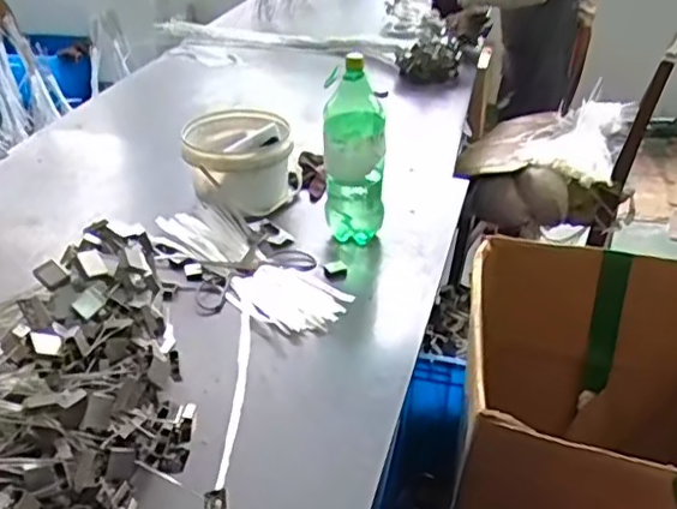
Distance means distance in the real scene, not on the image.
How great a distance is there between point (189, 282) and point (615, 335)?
761 mm

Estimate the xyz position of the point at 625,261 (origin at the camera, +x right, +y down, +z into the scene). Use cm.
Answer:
(48.1, 1.1, 118.4)

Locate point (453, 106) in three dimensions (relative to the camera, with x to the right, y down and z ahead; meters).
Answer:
(0.351, -0.454, 2.170)

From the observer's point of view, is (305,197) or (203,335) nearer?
(203,335)

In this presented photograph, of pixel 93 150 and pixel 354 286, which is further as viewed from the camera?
pixel 93 150

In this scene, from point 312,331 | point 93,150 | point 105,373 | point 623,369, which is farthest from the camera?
point 93,150

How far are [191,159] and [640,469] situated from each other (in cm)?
90.1

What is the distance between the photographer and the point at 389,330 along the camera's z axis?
3.599ft

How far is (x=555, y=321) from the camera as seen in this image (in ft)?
4.184

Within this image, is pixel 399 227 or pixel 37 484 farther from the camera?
pixel 399 227

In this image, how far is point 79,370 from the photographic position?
29.60 inches

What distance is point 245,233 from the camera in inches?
50.53

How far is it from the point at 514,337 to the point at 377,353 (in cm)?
39.4

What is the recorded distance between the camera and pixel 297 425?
0.880 m

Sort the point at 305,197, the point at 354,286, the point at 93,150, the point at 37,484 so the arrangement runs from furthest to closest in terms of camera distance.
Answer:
the point at 93,150, the point at 305,197, the point at 354,286, the point at 37,484

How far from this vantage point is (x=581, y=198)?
185.1cm

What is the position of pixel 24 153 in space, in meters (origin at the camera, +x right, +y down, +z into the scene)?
(-0.755, -0.244, 1.703)

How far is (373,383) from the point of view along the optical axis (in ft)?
3.135

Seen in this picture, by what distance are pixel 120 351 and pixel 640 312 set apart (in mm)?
896

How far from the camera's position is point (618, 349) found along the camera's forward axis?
129.5 centimetres

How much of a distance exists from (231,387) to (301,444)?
142 mm

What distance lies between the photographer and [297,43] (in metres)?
2.768

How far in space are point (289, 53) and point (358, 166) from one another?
1722 mm
